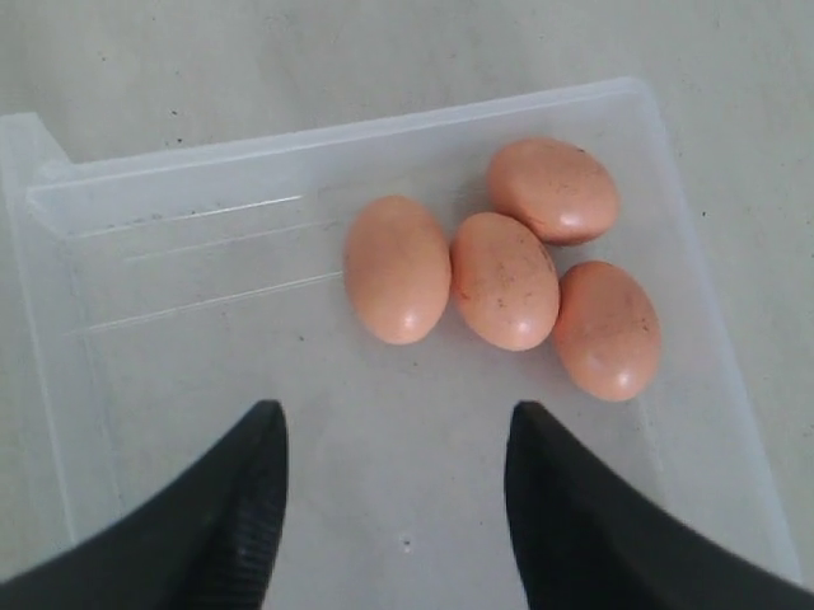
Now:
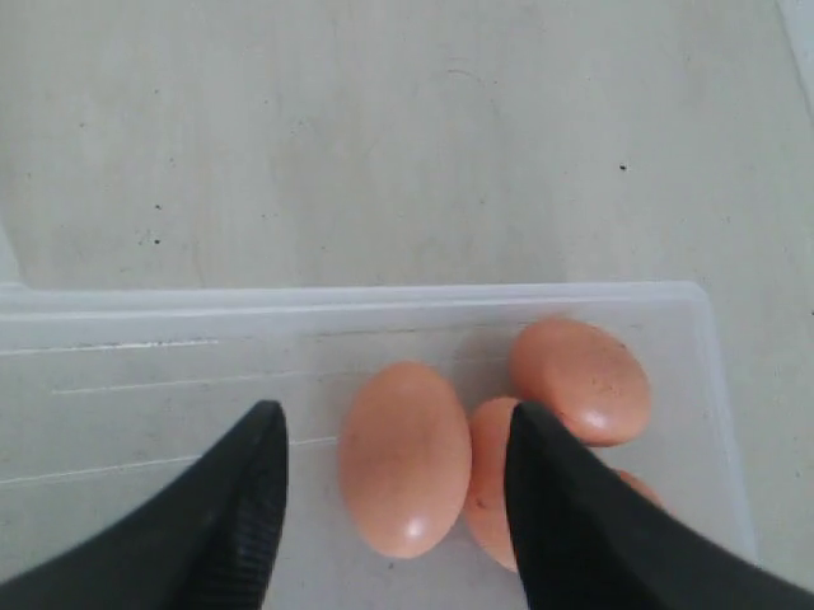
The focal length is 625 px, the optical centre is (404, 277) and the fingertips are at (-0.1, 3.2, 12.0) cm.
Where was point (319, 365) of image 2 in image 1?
[324, 216]
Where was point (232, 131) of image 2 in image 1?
[220, 38]
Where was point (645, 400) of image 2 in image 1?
[610, 195]
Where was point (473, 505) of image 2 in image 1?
[459, 297]
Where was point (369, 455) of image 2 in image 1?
[365, 270]
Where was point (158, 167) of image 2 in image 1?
[168, 79]
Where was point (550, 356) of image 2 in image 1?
[519, 172]
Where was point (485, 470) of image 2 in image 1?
[464, 269]
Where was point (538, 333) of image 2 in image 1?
[508, 155]
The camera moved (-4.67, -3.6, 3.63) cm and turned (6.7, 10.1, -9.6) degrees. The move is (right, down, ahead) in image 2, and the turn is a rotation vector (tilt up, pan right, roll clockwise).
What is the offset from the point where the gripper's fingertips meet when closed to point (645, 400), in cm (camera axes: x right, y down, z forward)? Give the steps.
Match in image 1: (610, 195)
Lens distortion: small
With the camera's turn undone = (610, 195) rotated by (-6.7, -10.1, 9.6) degrees = (497, 295)
Parallax in x = 497 - 645 = -148 px
Pixels from centre = 497 - 404 = 93 px
Depth = (focal length * move right - pixels from centre * move ahead) / parallax = (625 * (-4.67) - 93 * 3.63) / (-148) = (-2918.75 - 337.59) / (-148) = -3256.34 / (-148) = 22.0 cm
Right of the camera = (x - centre x) * depth / focal length = (645 - 404) * 22.0 / 625 = 8.5 cm
Down from the camera = (y - centre y) * depth / focal length = (400 - 277) * 22.0 / 625 = 4.3 cm
From the fingertips = (right, down, depth) - fingertips = (8.5, 4.3, 22.0) - (-0.1, 3.2, 12.0) = (8.6, 1.1, 10.0) cm
Between the fingers? no
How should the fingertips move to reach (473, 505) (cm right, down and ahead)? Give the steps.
Match in image 1: (459, 297)
Lens distortion: small
With the camera's turn undone = (459, 297) rotated by (-6.7, -10.1, 9.6) degrees = (339, 370)
Parallax in y = 370 - 505 = -135 px
Pixels from centre = 370 - 277 = 93 px
Depth = (focal length * move down - pixels from centre * move ahead) / parallax = (625 * (-3.6) - 93 * 3.63) / (-135) = (-2250 - 337.59) / (-135) = -2587.59 / (-135) = 19.2 cm
Right of the camera = (x - centre x) * depth / focal length = (473 - 404) * 19.2 / 625 = 2.1 cm
Down from the camera = (y - centre y) * depth / focal length = (505 - 277) * 19.2 / 625 = 7.0 cm
From the fingertips = (right, down, depth) - fingertips = (2.1, 7.0, 19.2) - (-0.1, 3.2, 12.0) = (2.2, 3.8, 7.2) cm
Between the fingers? no
